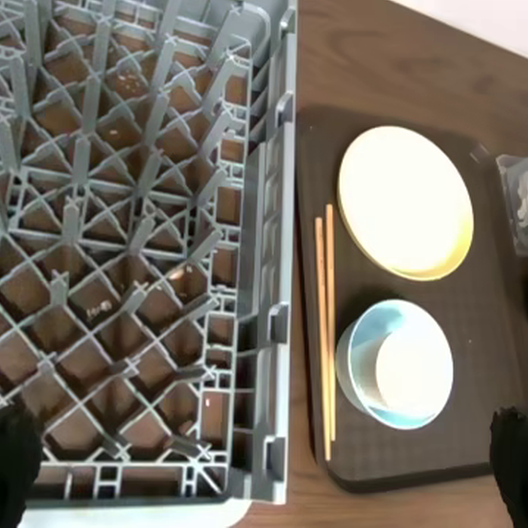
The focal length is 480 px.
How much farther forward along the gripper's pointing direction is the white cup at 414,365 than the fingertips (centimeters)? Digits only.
25.7
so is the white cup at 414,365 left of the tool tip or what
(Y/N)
N
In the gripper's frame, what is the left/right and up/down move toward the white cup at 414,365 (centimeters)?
13.0 right, 18.4 down
